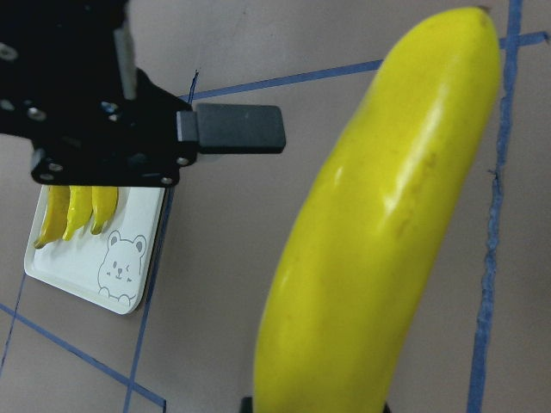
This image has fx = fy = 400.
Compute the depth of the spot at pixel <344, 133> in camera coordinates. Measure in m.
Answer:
Looks like 0.13 meters.
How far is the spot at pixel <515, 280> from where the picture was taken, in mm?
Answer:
Maybe 288 millimeters.
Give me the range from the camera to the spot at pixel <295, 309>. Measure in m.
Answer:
It's roughly 0.11 meters from the lens.
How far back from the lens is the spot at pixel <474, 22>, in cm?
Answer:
Its depth is about 12 centimeters.
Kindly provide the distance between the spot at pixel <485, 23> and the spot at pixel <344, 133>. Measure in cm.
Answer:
roughly 5 centimeters
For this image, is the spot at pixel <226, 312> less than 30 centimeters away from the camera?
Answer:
No.
